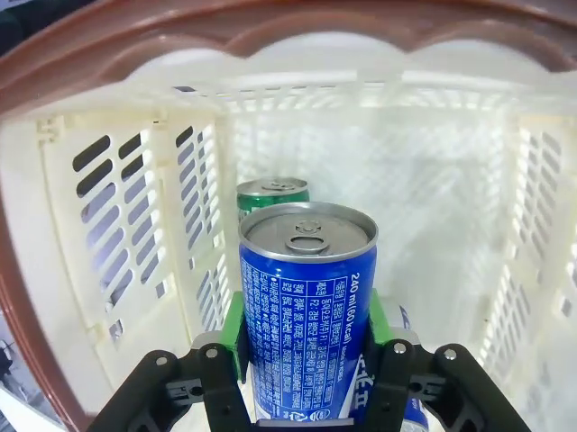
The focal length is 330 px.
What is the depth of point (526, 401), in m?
0.148
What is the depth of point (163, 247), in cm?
18.1
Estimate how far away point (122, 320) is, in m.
0.142
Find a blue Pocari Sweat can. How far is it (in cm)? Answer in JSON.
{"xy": [307, 252], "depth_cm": 10.8}
